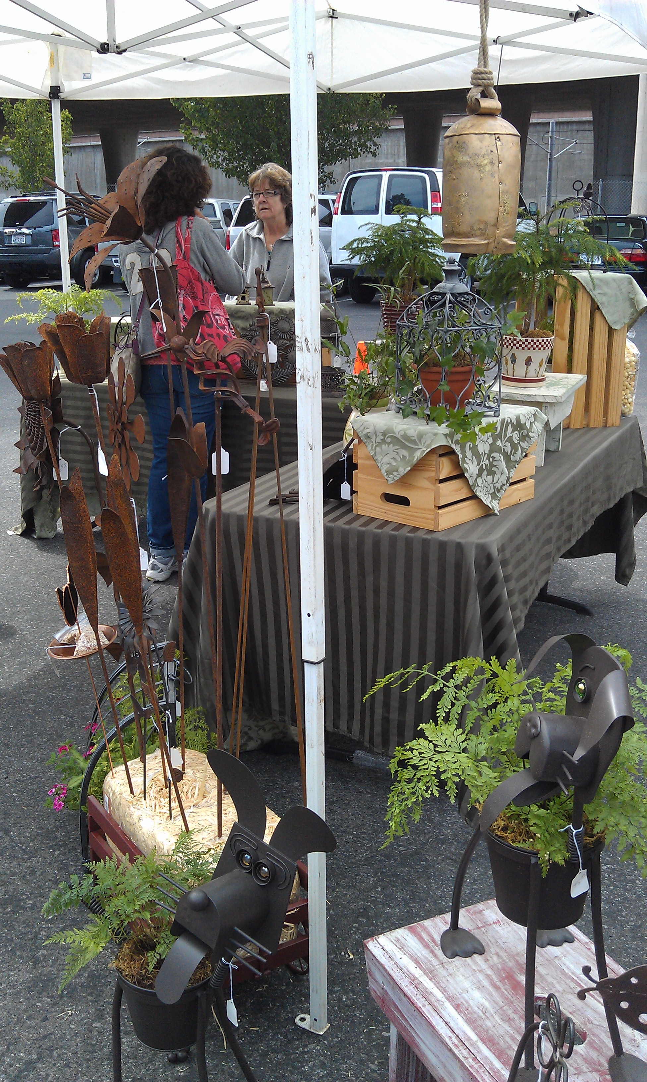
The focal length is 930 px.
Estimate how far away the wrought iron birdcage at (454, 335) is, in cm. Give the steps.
Edge pixels: (451, 254), (448, 410)
True size ≈ 35.0 cm
Apparent size = √((451 − 448)² + (410 − 254)²) = 156 px
Depth = focal length × true size / apparent size = 930 × 35.0 / 156 = 208.7 cm
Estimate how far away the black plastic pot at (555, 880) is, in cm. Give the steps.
Edge pixels: (487, 843), (604, 843)
True size ≈ 14.7 cm
Apparent size = 604 − 487 = 117 px
Depth = focal length × true size / apparent size = 930 × 14.7 / 117 = 116.8 cm
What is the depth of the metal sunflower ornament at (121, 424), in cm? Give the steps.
Edge pixels: (120, 355), (129, 490)
True size ≈ 23.2 cm
Apparent size = √((129 − 120)² + (490 − 355)²) = 135 px
Depth = focal length × true size / apparent size = 930 × 23.2 / 135 = 159.8 cm
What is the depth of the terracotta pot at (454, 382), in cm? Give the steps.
Edge pixels: (421, 384), (474, 384)
True size ≈ 11.9 cm
Apparent size = 474 − 421 = 53 px
Depth = focal length × true size / apparent size = 930 × 11.9 / 53 = 208.8 cm
